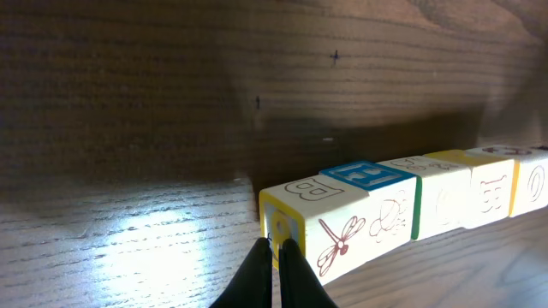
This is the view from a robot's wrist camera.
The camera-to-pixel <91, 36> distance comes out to 79 mm.
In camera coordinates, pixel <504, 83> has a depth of 177 mm.
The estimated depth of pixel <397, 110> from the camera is 142 mm.
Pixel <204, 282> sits 122 mm from the camera.
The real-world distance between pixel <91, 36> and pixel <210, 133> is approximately 46 mm.
